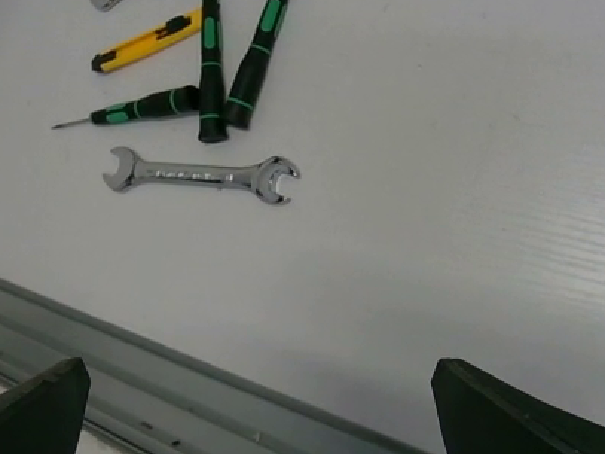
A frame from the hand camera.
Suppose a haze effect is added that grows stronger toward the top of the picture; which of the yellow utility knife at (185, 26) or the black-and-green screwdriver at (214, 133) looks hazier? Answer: The yellow utility knife
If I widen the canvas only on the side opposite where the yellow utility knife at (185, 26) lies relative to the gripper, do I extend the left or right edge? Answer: Right
